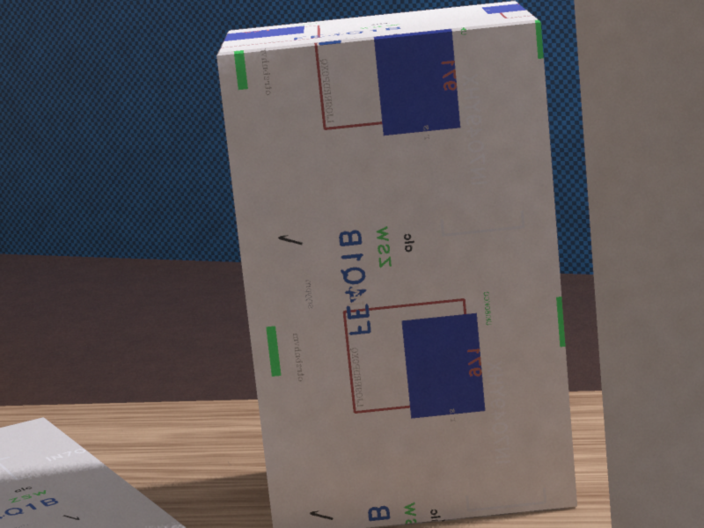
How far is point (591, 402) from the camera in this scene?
0.677m

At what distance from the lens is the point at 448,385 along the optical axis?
564 millimetres

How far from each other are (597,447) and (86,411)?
0.222 meters

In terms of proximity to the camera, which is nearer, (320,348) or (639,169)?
(639,169)

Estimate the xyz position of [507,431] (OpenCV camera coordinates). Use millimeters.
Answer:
(50, 54, 568)

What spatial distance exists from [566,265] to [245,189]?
10.865ft

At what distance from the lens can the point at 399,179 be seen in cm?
54.8

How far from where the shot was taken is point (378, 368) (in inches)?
22.15

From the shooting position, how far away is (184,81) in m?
4.190

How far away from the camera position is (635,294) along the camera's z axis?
38.7cm

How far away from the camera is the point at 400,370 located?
1.847ft

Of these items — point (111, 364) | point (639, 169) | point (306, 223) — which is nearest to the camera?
point (639, 169)

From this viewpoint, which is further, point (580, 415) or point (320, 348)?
point (580, 415)

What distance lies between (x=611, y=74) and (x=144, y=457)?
1.107 ft

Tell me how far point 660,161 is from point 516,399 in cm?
20.9

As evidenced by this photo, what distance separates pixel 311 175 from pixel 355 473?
0.324 feet

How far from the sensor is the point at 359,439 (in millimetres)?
568

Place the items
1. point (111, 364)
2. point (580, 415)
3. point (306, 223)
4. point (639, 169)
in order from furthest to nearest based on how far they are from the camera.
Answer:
point (111, 364), point (580, 415), point (306, 223), point (639, 169)

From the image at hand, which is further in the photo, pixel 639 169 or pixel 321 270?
pixel 321 270

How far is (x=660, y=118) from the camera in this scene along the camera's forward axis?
36.5 centimetres

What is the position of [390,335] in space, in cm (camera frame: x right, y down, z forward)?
(1.2, 2.3, 56.0)

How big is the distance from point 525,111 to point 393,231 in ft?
0.181

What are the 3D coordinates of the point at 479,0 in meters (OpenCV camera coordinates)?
(0.271, -0.562, 3.763)
